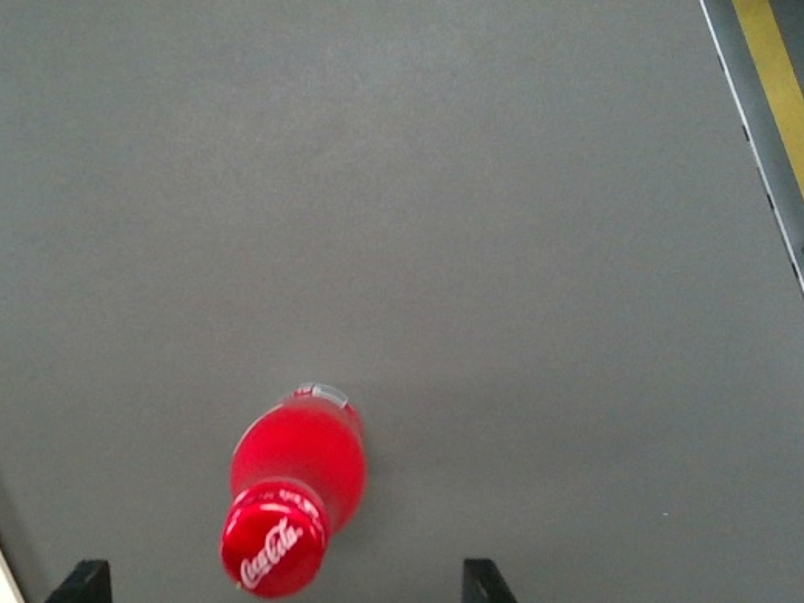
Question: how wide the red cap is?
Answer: about 26 millimetres

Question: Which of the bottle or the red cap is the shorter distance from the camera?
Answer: the red cap

